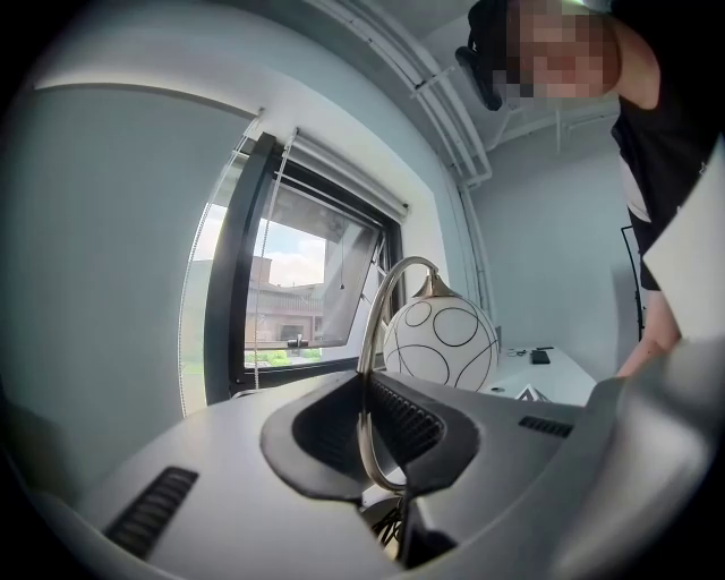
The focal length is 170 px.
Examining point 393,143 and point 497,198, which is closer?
point 393,143

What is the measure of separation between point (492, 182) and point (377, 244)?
1847mm

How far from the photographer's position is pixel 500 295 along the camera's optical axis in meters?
1.533

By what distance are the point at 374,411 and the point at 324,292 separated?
2.744 feet

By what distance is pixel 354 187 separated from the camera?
0.721m

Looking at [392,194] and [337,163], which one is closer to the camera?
[337,163]

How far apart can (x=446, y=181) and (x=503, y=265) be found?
1055 millimetres

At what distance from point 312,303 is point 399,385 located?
31.89 inches

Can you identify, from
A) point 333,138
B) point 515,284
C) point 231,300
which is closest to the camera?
point 231,300

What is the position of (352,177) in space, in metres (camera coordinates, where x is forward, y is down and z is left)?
(0.689, -0.507, 0.040)

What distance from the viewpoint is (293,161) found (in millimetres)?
522

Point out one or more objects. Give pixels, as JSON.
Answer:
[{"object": "shade", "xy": [441, 343]}, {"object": "window", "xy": [296, 306]}]

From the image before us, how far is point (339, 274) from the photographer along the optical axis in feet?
3.207

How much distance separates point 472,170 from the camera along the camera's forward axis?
155.8cm

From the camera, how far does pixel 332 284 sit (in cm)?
94.1

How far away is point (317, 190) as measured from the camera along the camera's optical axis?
27.34 inches

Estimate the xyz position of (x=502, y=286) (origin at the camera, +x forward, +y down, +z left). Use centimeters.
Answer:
(152.1, -3.9, -149.3)

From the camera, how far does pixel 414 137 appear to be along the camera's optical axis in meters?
0.954
